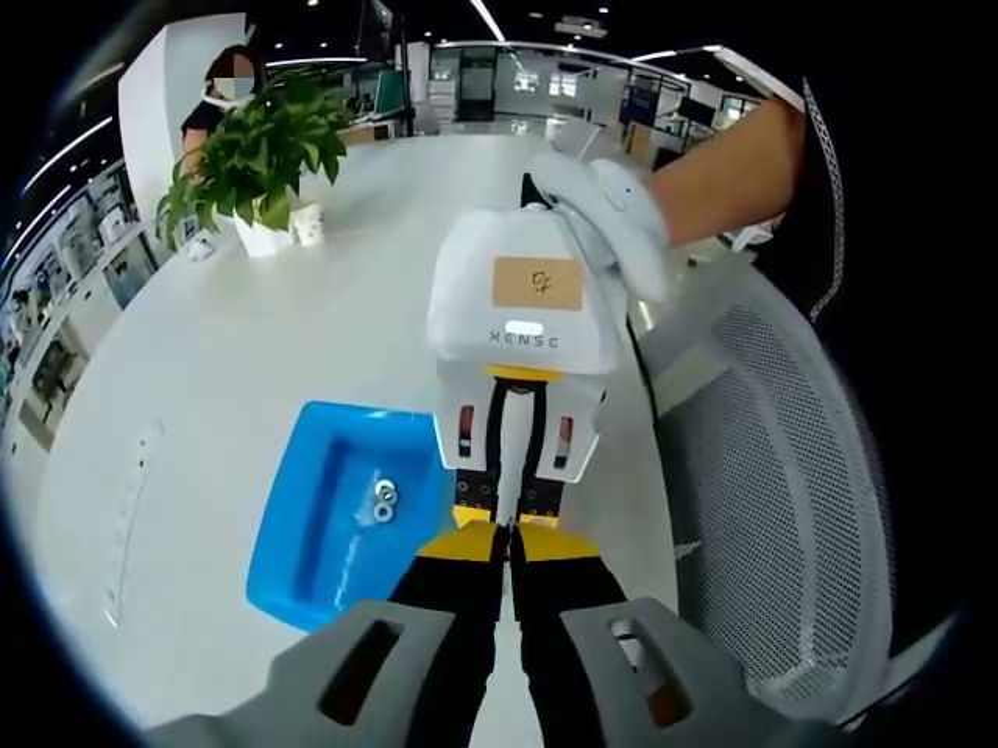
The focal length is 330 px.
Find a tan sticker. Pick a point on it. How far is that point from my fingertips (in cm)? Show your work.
Where the fingertips would meet: pixel (515, 530), depth ≈ 11.6 cm
Tan sticker: pixel (524, 281), depth ≈ 9.0 cm
Ahead = object depth − fingertip depth = 9.0 − 11.6 = -2.6 cm
Right of the fingertips ≈ 0.2 cm
Down from the fingertips ≈ -8.5 cm
Straight-line distance = √(ahead² + right² + down²) = √((-2.6)² + 0.2² + (-8.5)²) = 8.9 cm
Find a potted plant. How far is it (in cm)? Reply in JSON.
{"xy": [278, 136], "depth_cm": 30.4}
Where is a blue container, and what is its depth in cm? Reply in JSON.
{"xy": [323, 557], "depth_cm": 19.6}
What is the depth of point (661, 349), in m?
0.347
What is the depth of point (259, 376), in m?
0.303
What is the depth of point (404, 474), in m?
0.249
